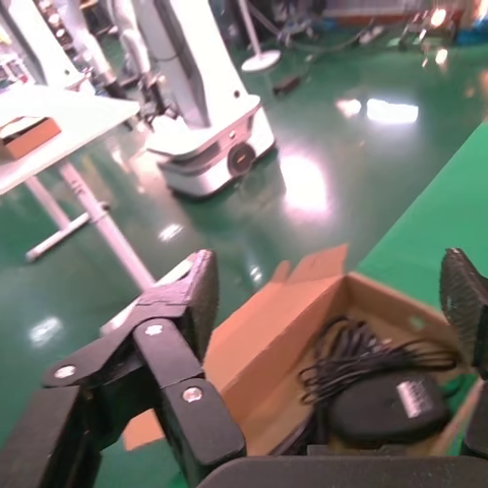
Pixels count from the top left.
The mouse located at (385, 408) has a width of 0.06 m.
